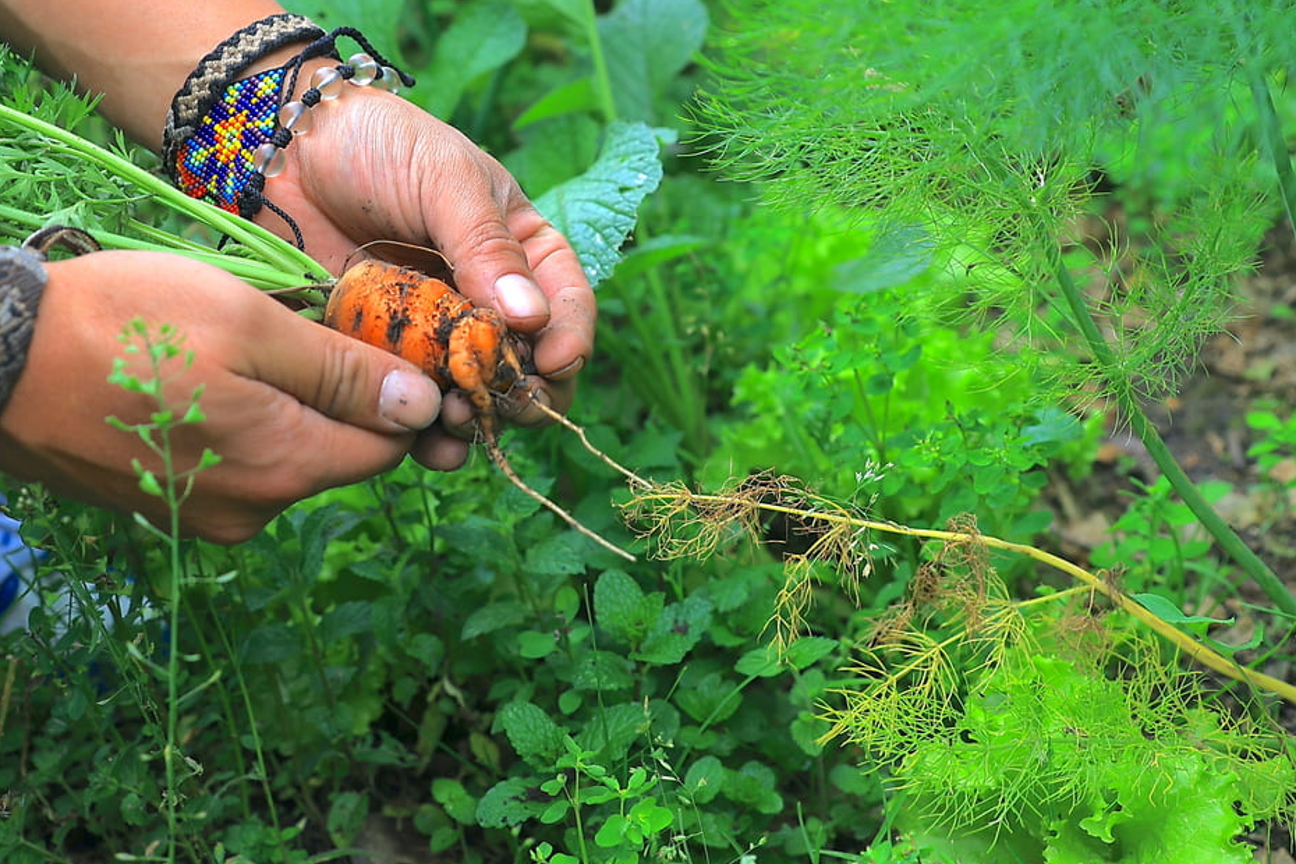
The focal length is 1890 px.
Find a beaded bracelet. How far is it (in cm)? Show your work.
Position in the image: (258, 110)
Endpoints: (176, 183), (357, 29)
Apparent size = √((357 - 176)² + (183 - 29)²) = 238 px
Actual size ≈ 7.8 cm
Distance from the camera = focal length · actual size / apparent size = 1890 · 7.8 / 238 = 61.9 cm
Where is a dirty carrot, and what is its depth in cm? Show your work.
Position in the image: (442, 347)
Endpoints: (354, 264), (633, 558)
Apparent size = √((633 - 354)² + (558 - 264)²) = 405 px
Actual size ≈ 12.5 cm
Distance from the camera = focal length · actual size / apparent size = 1890 · 12.5 / 405 = 58.3 cm
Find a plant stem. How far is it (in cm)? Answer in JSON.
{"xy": [1072, 572], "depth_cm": 54.3}
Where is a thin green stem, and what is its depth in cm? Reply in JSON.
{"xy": [119, 170], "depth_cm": 60.3}
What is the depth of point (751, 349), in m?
0.79
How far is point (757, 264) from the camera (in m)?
0.81
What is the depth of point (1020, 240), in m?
0.57
